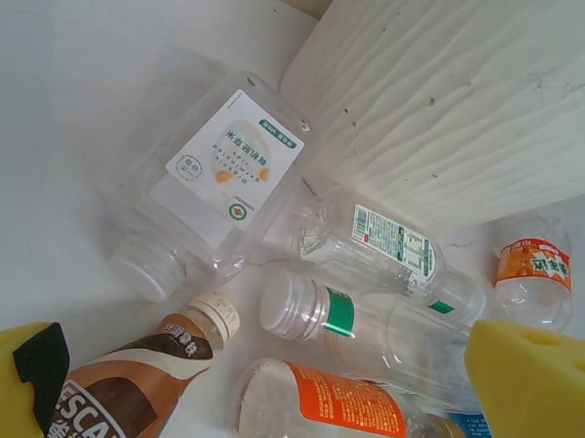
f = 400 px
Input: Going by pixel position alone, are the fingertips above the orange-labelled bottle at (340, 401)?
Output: Yes.
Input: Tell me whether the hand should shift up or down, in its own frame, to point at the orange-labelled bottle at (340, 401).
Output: Shift down.
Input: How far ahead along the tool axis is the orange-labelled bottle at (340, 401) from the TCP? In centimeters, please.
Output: Looks like 7.4 cm.
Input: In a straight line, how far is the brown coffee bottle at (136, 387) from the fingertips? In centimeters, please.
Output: The gap is 11.8 cm.
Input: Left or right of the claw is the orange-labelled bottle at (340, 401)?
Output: That's right.
